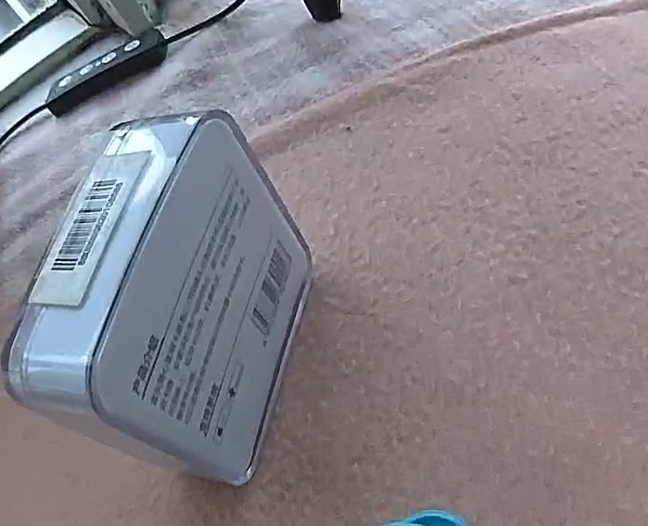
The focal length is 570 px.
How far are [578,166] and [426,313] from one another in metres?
0.069

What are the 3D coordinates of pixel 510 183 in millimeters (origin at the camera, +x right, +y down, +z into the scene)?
(55, -26, 166)

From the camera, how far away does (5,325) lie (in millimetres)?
202

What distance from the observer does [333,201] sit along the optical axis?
0.181 m

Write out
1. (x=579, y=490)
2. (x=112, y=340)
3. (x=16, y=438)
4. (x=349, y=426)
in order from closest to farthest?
(x=112, y=340) → (x=579, y=490) → (x=349, y=426) → (x=16, y=438)

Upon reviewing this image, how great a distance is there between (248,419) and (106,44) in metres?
0.266

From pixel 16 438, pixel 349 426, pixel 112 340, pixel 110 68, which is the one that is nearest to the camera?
pixel 112 340

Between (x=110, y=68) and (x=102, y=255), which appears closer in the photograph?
(x=102, y=255)

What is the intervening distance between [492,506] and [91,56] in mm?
313

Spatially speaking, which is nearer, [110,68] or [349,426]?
[349,426]

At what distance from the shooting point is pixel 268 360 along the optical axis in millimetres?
143

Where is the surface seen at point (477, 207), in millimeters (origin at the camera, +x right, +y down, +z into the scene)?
(44, -18, 165)

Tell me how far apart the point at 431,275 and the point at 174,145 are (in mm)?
79

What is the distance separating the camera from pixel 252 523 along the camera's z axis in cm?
13.2

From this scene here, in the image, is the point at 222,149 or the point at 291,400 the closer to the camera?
the point at 222,149

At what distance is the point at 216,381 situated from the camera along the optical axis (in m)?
0.121

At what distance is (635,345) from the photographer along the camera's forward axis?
0.422 ft

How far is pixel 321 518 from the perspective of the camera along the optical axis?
127 mm

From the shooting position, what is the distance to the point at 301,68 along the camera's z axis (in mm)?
230

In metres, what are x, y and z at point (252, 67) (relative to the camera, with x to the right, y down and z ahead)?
(-0.031, -0.088, 0.242)

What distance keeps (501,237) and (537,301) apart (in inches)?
0.89

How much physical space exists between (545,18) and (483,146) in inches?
3.30

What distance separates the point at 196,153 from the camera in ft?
0.364
